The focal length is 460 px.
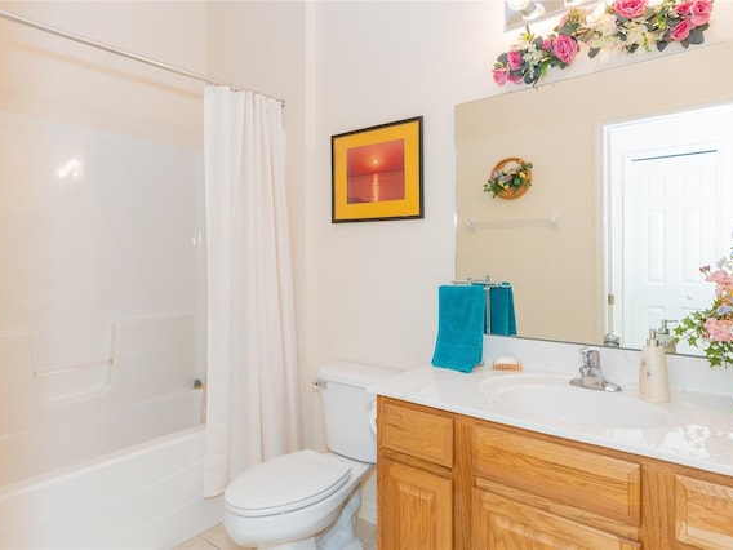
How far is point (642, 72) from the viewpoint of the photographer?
1407mm

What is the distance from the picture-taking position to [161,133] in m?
2.74

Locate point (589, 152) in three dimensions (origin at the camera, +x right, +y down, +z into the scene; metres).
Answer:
(0.75, -0.41, 1.52)

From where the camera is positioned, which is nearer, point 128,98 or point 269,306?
point 269,306

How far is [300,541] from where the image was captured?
5.41ft

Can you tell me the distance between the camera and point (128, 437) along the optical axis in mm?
2424

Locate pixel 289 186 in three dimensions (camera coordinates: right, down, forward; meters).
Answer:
(-0.39, -0.45, 2.33)

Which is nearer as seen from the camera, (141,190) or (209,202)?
(209,202)

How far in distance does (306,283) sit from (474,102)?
3.72ft

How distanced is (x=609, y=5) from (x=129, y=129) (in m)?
2.39

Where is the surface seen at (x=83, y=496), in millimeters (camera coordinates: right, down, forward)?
(-1017, 796, 1674)

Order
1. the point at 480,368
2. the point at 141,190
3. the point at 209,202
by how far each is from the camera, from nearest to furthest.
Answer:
the point at 480,368
the point at 209,202
the point at 141,190

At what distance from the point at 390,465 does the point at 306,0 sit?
2.12 metres

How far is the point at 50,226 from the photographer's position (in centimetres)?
227

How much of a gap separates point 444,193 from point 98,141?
6.09 ft

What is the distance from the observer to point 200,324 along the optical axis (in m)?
2.82

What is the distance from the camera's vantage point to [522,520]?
1127 millimetres

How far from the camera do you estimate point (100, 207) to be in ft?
8.00

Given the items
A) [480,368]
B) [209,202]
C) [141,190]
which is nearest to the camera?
[480,368]

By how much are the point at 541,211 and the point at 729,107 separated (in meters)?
0.59

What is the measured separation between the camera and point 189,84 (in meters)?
2.86

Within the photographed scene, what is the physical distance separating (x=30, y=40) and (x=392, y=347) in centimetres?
227
